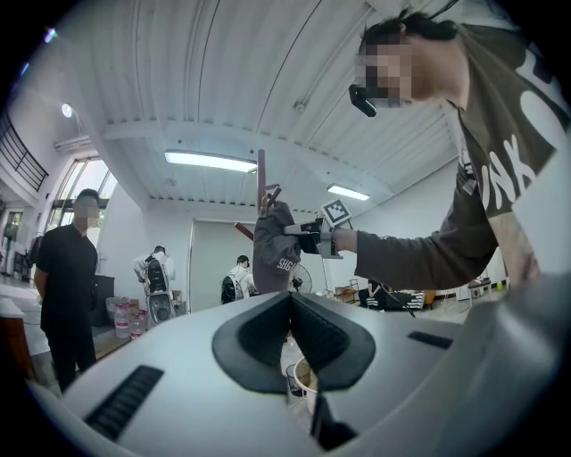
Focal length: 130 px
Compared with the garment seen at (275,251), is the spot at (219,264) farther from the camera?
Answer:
yes
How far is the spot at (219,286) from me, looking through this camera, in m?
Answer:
around 2.675 m
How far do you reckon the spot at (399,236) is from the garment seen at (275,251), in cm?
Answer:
around 381.8 cm
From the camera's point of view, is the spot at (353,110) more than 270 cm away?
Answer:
no
